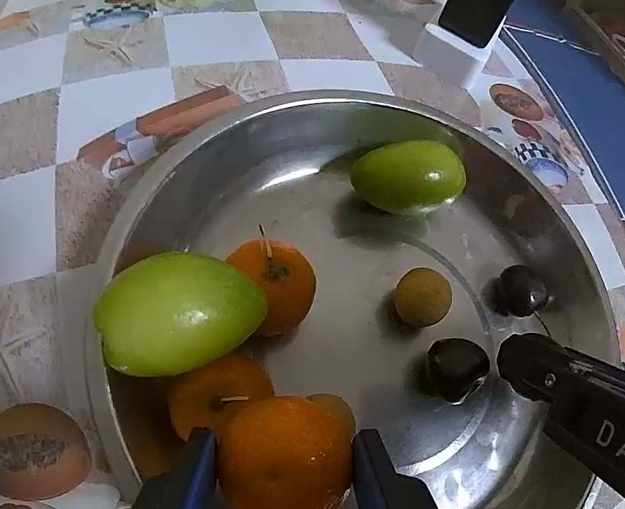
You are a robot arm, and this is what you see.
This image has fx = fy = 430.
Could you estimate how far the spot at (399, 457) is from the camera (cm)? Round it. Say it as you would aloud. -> sixteen centimetres
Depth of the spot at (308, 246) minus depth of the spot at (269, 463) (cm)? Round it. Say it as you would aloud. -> ten centimetres
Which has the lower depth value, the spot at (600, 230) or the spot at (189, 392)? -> the spot at (189, 392)
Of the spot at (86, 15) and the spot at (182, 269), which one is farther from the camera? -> the spot at (86, 15)
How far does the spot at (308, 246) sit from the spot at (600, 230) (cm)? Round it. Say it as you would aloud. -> twenty-one centimetres
